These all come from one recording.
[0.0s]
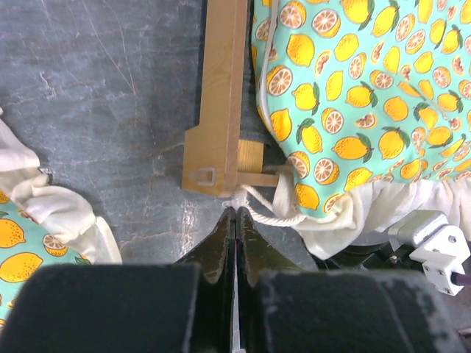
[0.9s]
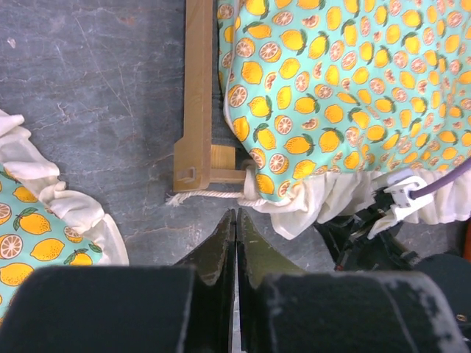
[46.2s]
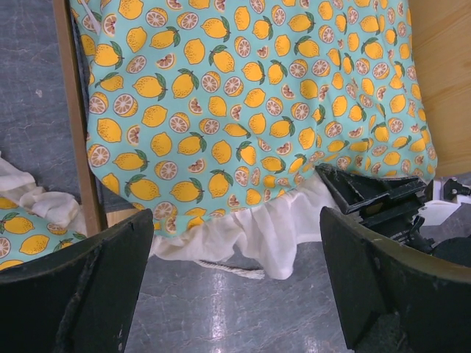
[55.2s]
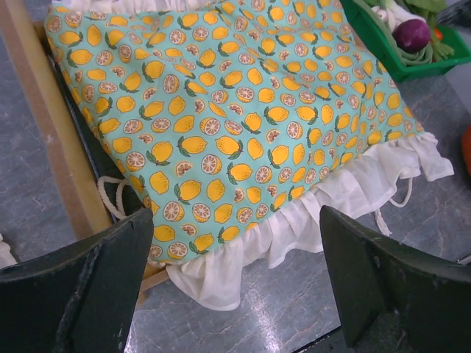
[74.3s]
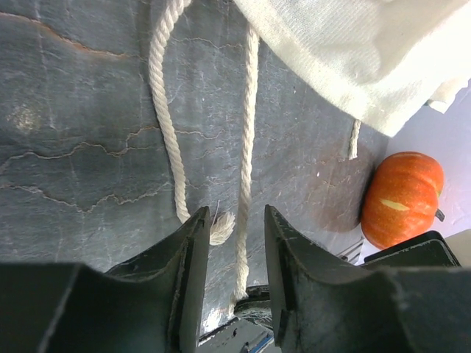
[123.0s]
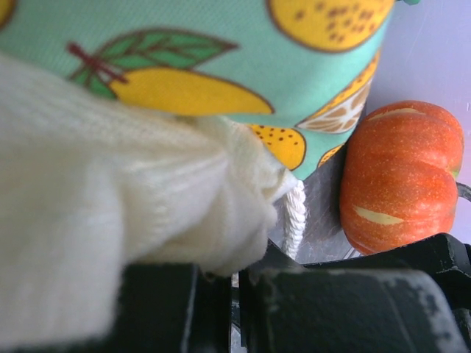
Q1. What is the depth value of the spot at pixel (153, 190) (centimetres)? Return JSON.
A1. {"estimate_cm": 5.9}

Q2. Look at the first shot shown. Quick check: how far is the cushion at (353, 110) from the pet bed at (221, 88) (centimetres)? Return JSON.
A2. {"estimate_cm": 10.5}

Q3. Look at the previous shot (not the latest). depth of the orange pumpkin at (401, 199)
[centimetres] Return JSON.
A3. {"estimate_cm": 56.8}

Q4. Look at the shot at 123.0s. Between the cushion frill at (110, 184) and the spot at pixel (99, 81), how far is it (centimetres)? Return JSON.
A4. {"estimate_cm": 2.3}

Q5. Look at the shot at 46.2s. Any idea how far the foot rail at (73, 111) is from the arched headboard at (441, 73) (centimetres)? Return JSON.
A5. {"estimate_cm": 47.6}

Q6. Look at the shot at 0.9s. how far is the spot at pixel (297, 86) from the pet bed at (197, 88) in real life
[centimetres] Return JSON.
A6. {"estimate_cm": 10.3}

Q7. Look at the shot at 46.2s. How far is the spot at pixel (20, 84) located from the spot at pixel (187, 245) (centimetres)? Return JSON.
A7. {"estimate_cm": 29.4}

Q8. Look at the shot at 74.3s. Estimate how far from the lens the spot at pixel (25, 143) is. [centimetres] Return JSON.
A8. {"estimate_cm": 10.2}

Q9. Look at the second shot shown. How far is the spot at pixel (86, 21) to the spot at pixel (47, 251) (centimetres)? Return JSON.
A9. {"estimate_cm": 26.2}

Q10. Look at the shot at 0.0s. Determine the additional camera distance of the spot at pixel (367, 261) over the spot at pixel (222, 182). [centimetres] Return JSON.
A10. {"estimate_cm": 5.4}

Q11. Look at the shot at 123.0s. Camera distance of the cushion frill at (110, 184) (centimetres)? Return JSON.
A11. {"estimate_cm": 5.7}

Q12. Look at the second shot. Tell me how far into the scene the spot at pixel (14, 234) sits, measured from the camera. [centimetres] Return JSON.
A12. {"estimate_cm": 24.0}

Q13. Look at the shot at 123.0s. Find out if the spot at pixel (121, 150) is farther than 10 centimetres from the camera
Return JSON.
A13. {"estimate": false}

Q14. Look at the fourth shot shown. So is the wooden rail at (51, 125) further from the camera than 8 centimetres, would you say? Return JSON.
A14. {"estimate": true}

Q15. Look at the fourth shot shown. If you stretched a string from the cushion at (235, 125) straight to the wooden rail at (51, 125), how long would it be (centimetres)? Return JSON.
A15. {"estimate_cm": 17.6}

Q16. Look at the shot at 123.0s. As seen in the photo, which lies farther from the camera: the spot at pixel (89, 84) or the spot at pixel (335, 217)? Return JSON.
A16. {"estimate": "spot at pixel (335, 217)"}

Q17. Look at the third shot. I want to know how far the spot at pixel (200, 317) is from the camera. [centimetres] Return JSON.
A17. {"estimate_cm": 38.3}

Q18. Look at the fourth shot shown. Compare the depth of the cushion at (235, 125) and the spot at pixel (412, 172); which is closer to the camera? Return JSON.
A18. {"estimate": "cushion at (235, 125)"}

